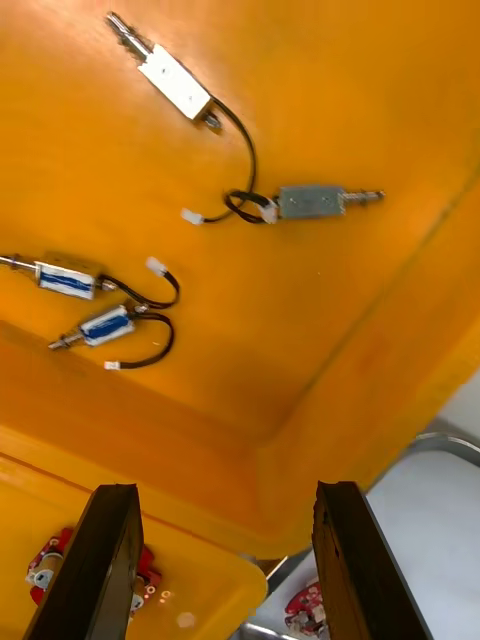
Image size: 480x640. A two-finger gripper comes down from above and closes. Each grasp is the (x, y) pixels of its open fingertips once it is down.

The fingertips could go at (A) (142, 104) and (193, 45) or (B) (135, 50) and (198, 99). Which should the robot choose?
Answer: A

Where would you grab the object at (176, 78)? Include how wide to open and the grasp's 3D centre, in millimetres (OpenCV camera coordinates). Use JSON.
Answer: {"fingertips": [[154, 119], [206, 55]], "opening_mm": 36, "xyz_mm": [-23, -100, 175]}

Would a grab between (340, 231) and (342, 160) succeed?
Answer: Yes

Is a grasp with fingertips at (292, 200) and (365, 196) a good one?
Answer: No

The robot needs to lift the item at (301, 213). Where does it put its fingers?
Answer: [[326, 235], [332, 159]]

